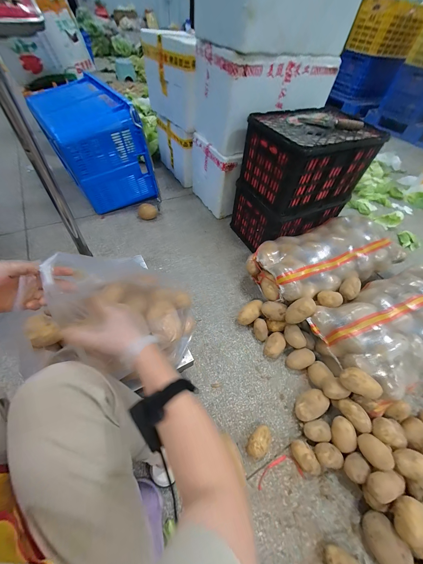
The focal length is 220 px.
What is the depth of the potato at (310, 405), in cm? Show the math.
Endpoints: (297, 418), (323, 393)
Physical size ≈ 11.4 cm
Apparent size = √((323 - 297)² + (418 - 393)²) = 36 px
Distance from the camera = focal length × physical size / apparent size = 220 × 11.4 / 36 = 69.7 cm
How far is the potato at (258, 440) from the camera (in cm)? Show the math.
Endpoints: (264, 425), (254, 459)
Physical size ≈ 10.2 cm
Apparent size = √((264 - 254)² + (459 - 425)²) = 35 px
Distance from the camera = focal length × physical size / apparent size = 220 × 10.2 / 35 = 64.1 cm
